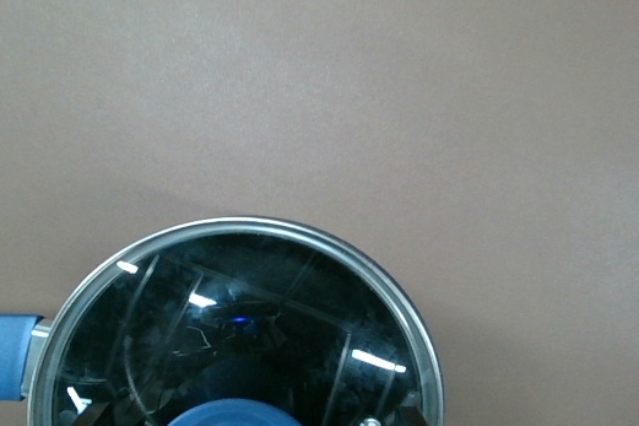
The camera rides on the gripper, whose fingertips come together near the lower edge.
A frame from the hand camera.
I need to line up with the lid at (x=270, y=312). How far sideways in centimetres?
Right by 0.4 cm.
In gripper-forward terms, how far away is the lid at (x=270, y=312) from the tips in centimetres?
3.9 cm.
image from the wrist: is it up or down to get on the lid at (x=270, y=312)
Up.
